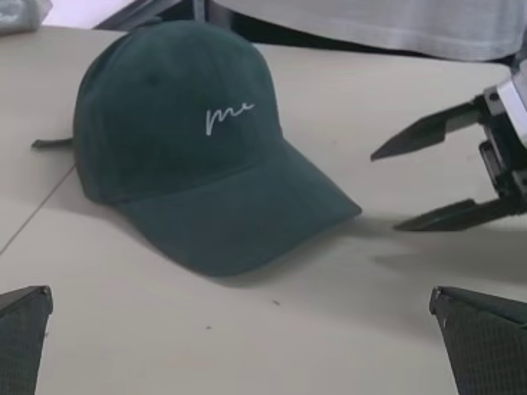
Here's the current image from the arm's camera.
> How much is the width of the green cap? Round it. Use a full sentence.
The green cap has a width of 0.15 meters.
> For this image, determine the depth of the green cap. Round it. Use a full sentence.
The z-distance from the camera to the green cap is 0.40 meters.
